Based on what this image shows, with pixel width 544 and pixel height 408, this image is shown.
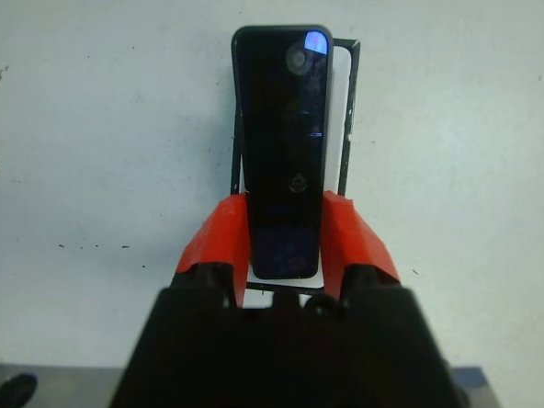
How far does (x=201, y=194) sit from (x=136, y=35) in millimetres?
83

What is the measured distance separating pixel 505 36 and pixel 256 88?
12.0cm

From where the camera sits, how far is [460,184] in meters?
0.13

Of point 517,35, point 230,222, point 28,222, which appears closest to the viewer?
point 230,222

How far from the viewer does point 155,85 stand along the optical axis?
0.462 feet

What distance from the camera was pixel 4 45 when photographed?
0.15 metres

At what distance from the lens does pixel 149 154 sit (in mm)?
143

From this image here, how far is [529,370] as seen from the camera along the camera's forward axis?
0.13 m

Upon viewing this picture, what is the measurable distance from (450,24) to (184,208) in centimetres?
15.2

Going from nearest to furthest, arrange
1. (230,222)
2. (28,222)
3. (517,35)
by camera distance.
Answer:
(230,222), (517,35), (28,222)

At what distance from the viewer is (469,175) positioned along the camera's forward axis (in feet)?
0.42

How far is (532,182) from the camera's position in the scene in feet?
0.41

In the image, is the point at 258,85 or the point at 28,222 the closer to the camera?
the point at 258,85

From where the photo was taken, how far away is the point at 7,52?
14.9cm

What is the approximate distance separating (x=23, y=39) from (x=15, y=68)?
0.02 metres

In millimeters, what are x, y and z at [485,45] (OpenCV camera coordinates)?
(97, -72, 124)

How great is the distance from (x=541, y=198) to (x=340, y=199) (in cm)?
10.3

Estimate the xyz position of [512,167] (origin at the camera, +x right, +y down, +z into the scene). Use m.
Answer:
(0.113, -0.017, 0.125)

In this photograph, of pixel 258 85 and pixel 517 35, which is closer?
pixel 258 85

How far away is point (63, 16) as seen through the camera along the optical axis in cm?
14.5

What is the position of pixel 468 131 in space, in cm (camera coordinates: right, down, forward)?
(9.1, -3.4, 12.6)

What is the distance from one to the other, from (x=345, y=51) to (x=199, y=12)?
75mm

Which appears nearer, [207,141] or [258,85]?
[258,85]
